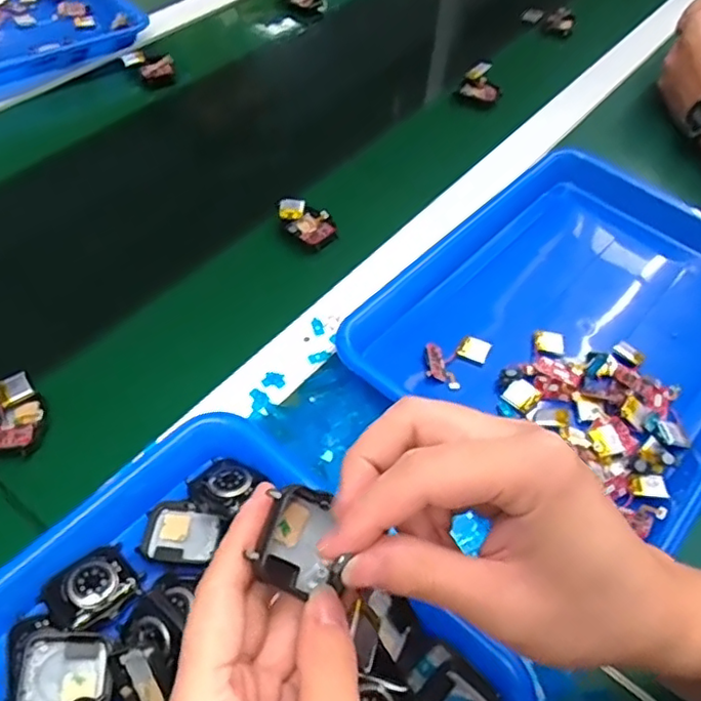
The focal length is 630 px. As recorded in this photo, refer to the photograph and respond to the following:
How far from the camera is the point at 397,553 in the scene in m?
0.217

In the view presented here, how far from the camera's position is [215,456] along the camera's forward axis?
39.2 centimetres

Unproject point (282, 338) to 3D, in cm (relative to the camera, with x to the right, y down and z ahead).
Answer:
(-5.0, -0.9, 46.5)

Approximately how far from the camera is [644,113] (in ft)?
2.203

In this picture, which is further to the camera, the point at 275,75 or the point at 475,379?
the point at 275,75

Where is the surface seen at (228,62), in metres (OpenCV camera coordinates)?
(-0.249, -0.586, 1.278)

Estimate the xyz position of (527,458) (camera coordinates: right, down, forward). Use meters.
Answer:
(0.058, 0.035, 0.205)

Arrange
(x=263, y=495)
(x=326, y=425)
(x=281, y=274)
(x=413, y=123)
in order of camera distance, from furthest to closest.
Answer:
(x=413, y=123) → (x=281, y=274) → (x=326, y=425) → (x=263, y=495)

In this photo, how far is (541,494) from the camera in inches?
8.01

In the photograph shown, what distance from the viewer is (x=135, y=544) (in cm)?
36.1

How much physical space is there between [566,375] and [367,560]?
27.0 centimetres

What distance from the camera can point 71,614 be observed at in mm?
324

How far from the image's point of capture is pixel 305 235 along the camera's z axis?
1.724 feet

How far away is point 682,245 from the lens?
0.544 metres

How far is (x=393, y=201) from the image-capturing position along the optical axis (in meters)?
0.563

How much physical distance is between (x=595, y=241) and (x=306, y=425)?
1.748 ft

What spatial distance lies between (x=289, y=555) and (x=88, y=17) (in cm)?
70.6

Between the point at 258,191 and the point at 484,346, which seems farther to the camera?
the point at 258,191

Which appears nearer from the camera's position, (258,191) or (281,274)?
(281,274)

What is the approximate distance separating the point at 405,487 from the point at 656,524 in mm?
240

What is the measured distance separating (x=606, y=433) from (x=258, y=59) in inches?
45.74

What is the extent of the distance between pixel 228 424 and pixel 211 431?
1.2 centimetres

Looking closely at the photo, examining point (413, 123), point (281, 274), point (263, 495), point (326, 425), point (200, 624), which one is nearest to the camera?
point (200, 624)
